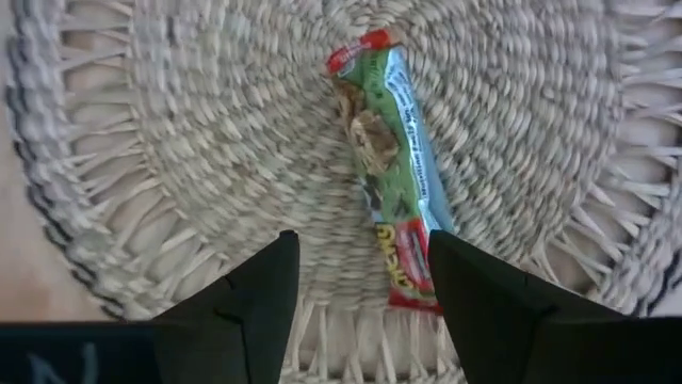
Along the tool axis, the lone green-wrapped granola bar at (x=389, y=160) sits beyond the tool tip by 4.6 cm.
As shown by the wrist cam, the gripper reaches the lone green-wrapped granola bar at (x=389, y=160) in aim by moving up.
The horizontal offset in the image from the tool tip to the lone green-wrapped granola bar at (x=389, y=160) is 1.1 cm to the right.
